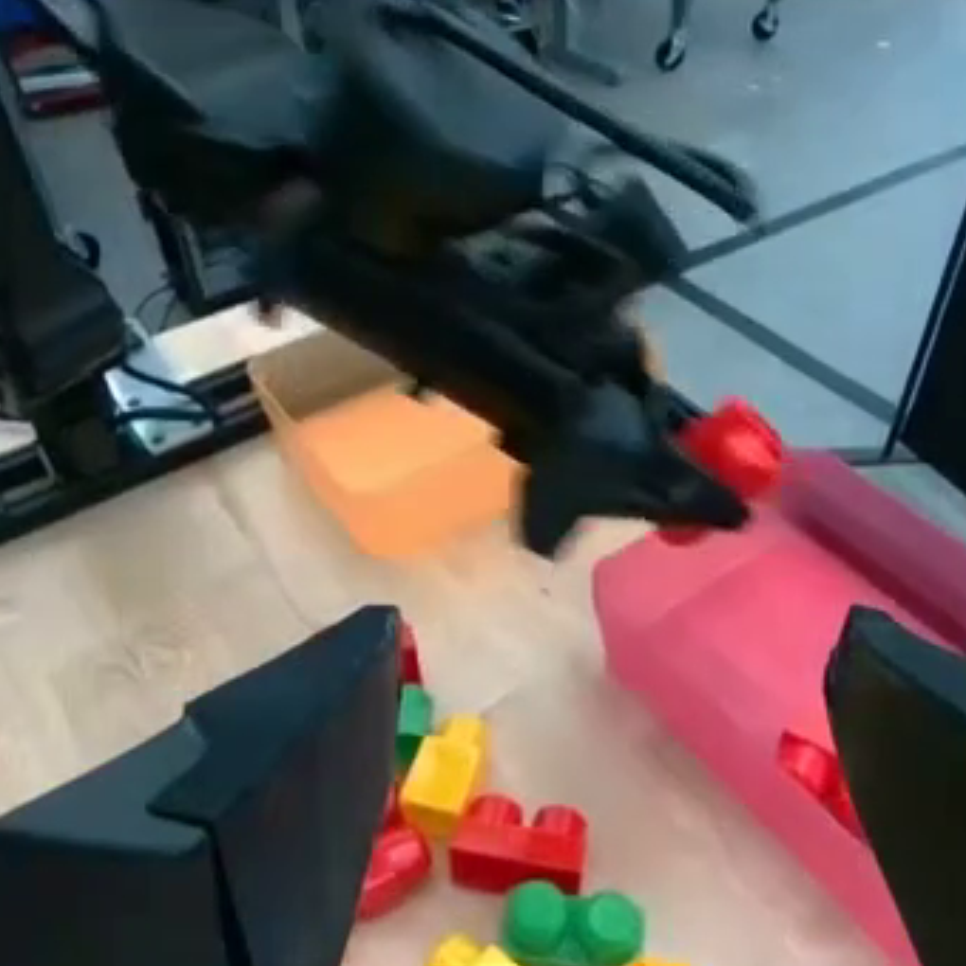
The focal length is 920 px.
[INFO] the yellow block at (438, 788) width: 36 mm.
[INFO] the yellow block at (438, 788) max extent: 61 mm.
